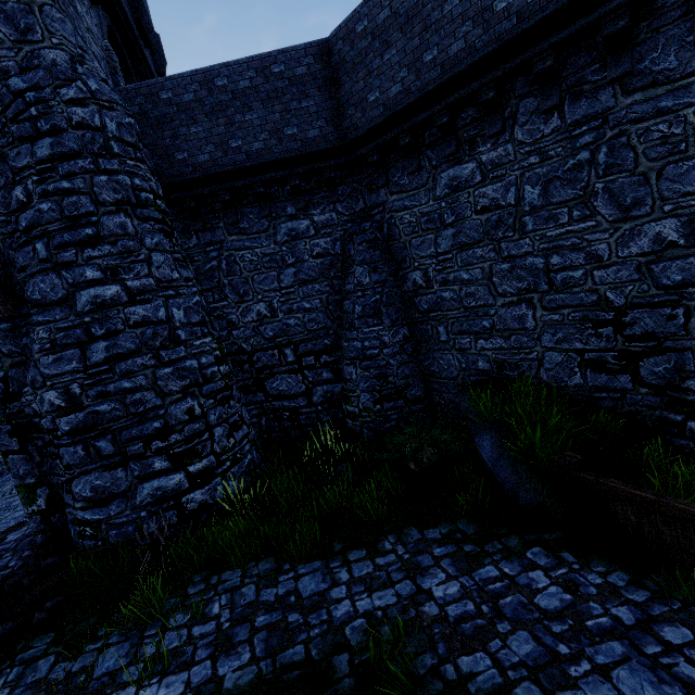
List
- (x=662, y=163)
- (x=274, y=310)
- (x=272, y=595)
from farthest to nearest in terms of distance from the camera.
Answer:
(x=274, y=310)
(x=662, y=163)
(x=272, y=595)

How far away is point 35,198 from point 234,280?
4.59 m

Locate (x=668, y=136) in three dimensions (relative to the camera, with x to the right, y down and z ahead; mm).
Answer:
(5057, -3329, 5477)

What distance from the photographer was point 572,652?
3.63 metres

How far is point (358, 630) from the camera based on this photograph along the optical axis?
14.5ft

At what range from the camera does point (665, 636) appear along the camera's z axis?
143 inches

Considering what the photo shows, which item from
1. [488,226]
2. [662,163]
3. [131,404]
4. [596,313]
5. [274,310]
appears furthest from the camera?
[274,310]

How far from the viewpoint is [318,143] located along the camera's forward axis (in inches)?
365

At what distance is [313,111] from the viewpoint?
29.9ft

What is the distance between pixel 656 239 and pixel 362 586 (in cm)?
736

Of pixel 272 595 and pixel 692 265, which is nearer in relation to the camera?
pixel 272 595

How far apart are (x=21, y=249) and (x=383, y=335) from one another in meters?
8.23

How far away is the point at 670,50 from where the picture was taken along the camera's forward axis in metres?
5.23

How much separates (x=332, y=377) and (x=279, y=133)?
22.9 feet

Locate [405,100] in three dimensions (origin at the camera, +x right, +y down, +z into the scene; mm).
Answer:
(1304, -5546, 7801)

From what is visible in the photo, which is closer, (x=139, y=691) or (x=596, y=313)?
(x=139, y=691)

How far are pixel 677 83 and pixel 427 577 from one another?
27.2 ft

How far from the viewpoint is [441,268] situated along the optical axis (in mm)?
8781

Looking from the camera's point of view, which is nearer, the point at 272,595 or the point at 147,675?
the point at 147,675

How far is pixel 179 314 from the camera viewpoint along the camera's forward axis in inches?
302

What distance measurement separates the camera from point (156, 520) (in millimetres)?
7246

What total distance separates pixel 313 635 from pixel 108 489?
5.45m

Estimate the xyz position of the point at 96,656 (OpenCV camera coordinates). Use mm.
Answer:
(-3465, 4258, 4789)
